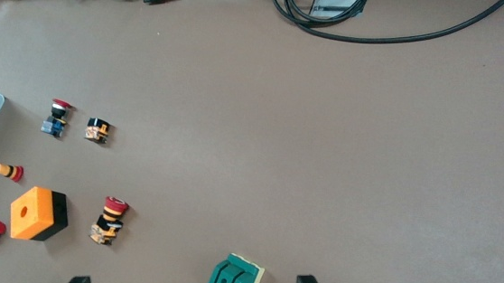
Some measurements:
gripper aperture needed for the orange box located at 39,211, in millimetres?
101 millimetres or so.
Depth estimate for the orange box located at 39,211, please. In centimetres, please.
Roughly 62.1 centimetres.
